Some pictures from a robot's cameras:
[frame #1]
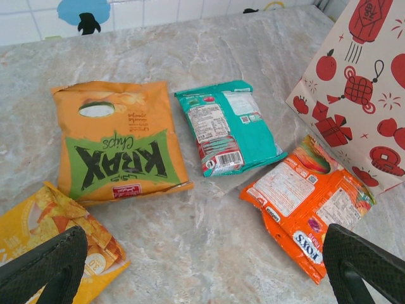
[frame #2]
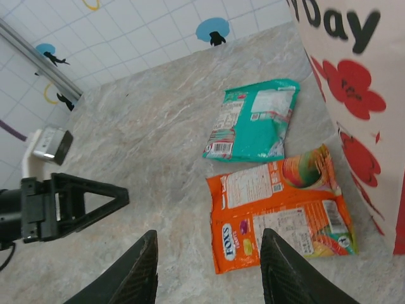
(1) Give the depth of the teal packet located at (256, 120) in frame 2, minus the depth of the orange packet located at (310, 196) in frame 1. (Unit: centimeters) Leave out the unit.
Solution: 5.4
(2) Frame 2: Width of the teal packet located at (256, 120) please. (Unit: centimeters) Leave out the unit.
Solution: 11.7
